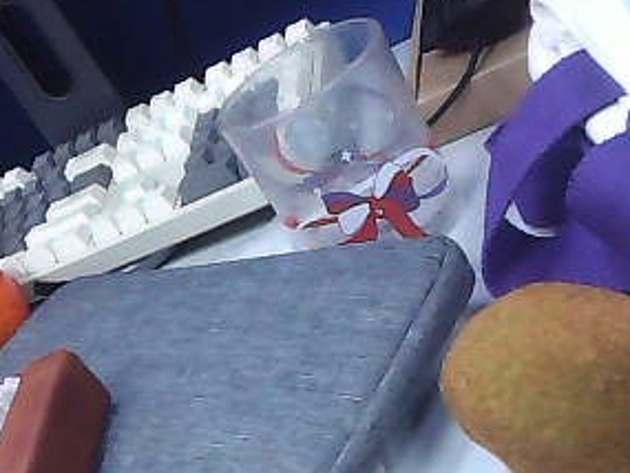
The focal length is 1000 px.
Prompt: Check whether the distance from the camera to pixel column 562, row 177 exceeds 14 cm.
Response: Yes

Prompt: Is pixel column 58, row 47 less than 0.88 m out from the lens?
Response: Yes

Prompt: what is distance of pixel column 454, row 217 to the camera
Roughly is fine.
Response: 45 cm

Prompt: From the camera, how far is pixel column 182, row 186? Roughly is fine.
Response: 55 cm

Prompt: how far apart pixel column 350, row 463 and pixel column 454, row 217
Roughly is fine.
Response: 17 cm

